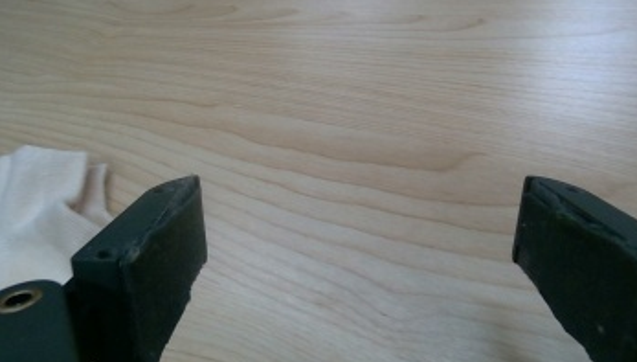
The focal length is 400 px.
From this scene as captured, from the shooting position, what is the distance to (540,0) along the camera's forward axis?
0.701 ft

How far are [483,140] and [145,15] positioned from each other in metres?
0.273

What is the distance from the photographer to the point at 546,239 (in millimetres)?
77

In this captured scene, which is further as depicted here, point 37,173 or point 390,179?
point 37,173

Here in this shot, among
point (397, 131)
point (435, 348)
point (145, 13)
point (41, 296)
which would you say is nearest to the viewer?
point (41, 296)

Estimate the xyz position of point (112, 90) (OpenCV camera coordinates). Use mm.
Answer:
(-127, -56, 249)

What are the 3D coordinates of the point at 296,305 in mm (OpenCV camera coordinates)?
(-7, 42, 135)

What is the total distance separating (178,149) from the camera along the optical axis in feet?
0.655

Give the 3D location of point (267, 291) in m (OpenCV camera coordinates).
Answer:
(-0.018, 0.039, 0.141)

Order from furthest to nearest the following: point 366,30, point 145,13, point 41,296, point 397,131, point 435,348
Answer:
point 145,13
point 366,30
point 397,131
point 435,348
point 41,296

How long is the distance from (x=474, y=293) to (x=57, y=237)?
16.4 centimetres

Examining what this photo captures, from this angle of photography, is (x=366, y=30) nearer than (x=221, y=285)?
No

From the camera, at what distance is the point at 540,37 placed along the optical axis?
0.637ft

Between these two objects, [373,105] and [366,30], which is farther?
[366,30]

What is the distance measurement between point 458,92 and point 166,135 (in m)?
0.147

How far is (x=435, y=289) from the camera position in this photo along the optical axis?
0.128m

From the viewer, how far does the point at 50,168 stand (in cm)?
18.7

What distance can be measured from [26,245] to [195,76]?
0.124m

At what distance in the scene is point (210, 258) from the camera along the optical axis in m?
0.156

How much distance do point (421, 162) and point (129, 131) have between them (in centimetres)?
15.6

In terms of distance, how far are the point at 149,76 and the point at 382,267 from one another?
0.195m

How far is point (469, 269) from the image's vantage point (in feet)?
0.427

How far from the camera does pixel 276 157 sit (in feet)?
0.596
